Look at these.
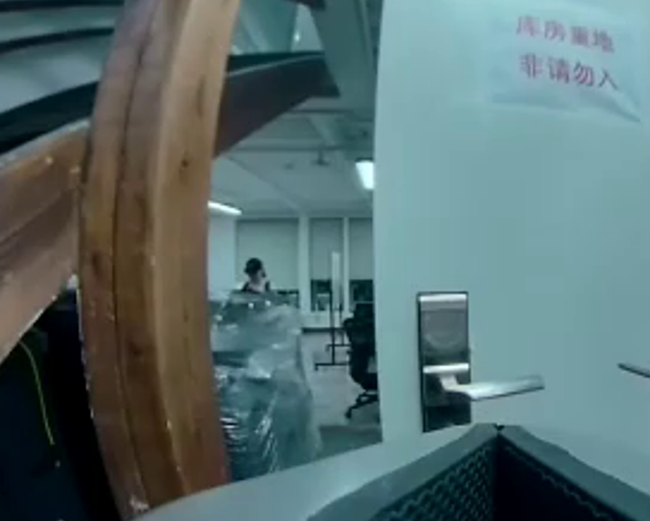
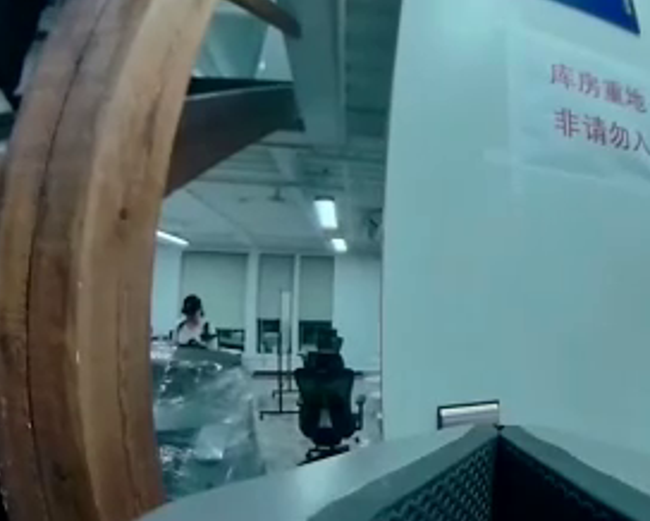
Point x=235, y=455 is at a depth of 1.02 m.
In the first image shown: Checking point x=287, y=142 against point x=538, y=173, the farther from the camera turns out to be point x=287, y=142.
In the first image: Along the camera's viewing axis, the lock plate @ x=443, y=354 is 0.46 m out.
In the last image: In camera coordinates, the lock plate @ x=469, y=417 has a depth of 0.34 m.
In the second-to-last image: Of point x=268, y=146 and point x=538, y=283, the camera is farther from point x=268, y=146.
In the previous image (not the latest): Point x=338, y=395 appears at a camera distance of 3.86 m.
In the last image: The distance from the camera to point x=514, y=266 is 0.36 m.
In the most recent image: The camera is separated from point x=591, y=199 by 0.36 m.
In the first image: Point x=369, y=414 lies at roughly 3.27 m from the camera.
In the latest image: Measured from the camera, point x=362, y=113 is 2.38 m away.
